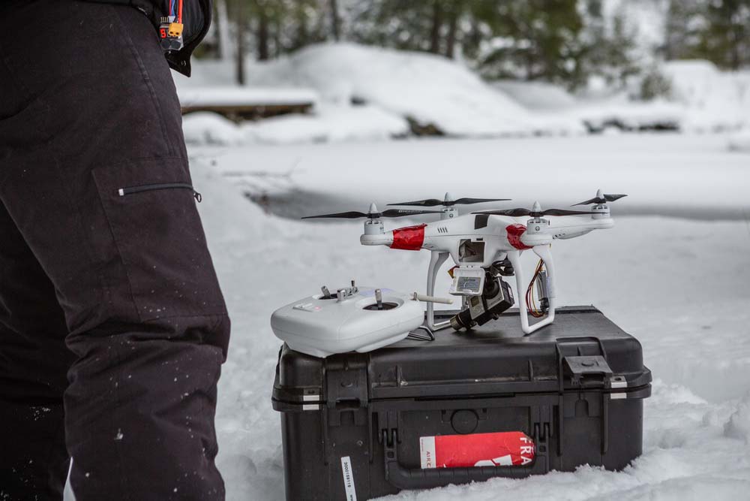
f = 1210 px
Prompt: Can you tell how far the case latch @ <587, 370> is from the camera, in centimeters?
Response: 156.3 cm.

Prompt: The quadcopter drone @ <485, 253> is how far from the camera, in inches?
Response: 65.6 in.

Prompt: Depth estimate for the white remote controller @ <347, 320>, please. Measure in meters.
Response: 1.539 m.

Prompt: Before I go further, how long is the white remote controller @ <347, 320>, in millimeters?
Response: 197 mm.

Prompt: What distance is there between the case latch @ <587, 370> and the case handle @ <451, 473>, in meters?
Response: 0.228 m.

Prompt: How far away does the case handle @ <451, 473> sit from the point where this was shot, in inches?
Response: 63.3 in.

